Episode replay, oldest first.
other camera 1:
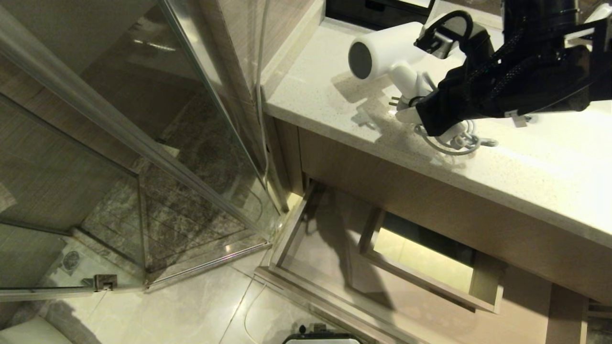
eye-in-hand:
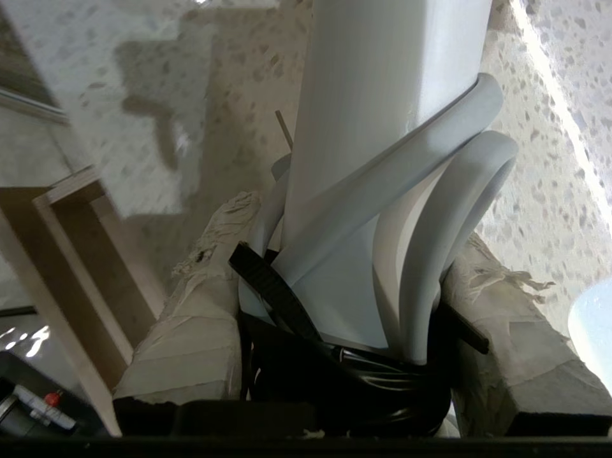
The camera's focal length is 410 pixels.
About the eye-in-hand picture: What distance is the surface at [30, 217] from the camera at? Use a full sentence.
The depth of the surface at [30, 217] is 575 millimeters.
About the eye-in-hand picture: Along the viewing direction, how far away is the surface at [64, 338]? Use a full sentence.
The distance from the camera to the surface at [64, 338] comes out to 538 millimeters.
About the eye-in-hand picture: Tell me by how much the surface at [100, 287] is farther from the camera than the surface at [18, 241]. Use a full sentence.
The surface at [100, 287] is more remote from the camera than the surface at [18, 241] by 100 millimeters.
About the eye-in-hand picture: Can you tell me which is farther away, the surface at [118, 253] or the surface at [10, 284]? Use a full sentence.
Between the surface at [118, 253] and the surface at [10, 284], the one lying at greater depth is the surface at [10, 284].
